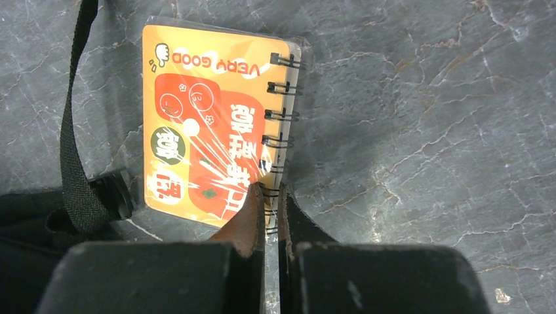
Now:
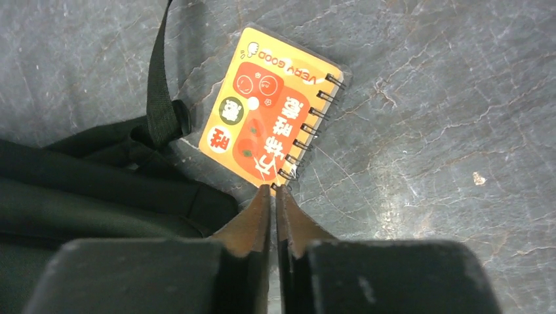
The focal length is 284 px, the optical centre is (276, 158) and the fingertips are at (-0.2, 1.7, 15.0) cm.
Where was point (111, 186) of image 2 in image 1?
[29, 281]
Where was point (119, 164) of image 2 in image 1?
[43, 244]
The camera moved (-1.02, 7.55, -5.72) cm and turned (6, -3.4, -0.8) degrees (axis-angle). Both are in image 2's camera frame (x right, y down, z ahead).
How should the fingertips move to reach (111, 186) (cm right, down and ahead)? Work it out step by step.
In image 1: (29, 281)
Lens distortion: small
Corrected for the turn = (29, 281) rotated by (-6, 3.4, 0.8) degrees = (44, 307)
Disparity in y = 307 - 186 = 121 px
Pixels from centre = 307 - 158 = 149 px
Depth = (focal length × move down - pixels from centre × move ahead) / disparity = (284 × 7.55 - 149 × (-5.72)) / 121 = (2144.2 - (-852.28)) / 121 = 2996.48 / 121 = 24.8 cm
Right of the camera ≈ -14.6 cm
Down from the camera ≈ 2.5 cm
Offset = (right, down, depth) - fingertips = (-14.6, 2.5, 24.8) - (-0.2, 1.7, 15.0) = (-14.4, 0.8, 9.8) cm
If I closed now, would that point be between the fingertips? no
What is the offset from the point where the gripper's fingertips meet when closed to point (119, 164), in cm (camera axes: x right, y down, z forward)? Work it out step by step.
In image 1: (43, 244)
Lens distortion: small
Corrected for the turn = (43, 244) rotated by (-6, 3.4, 0.8) degrees = (61, 270)
Disparity in y = 270 - 164 = 106 px
Pixels from centre = 270 - 158 = 112 px
Depth = (focal length × move down - pixels from centre × move ahead) / disparity = (284 × 7.55 - 112 × (-5.72)) / 106 = (2144.2 - (-640.64)) / 106 = 2784.84 / 106 = 26.3 cm
Right of the camera = (x - centre x) × depth / focal length = (119 - 276) × 26.3 / 284 = -14.5 cm
Down from the camera = (y - centre y) × depth / focal length = (164 - 158) × 26.3 / 284 = 0.6 cm
Offset = (right, down, depth) - fingertips = (-14.5, 0.6, 26.3) - (-0.2, 1.7, 15.0) = (-14.3, -1.1, 11.3) cm
If I closed now, would that point be between the fingertips? no
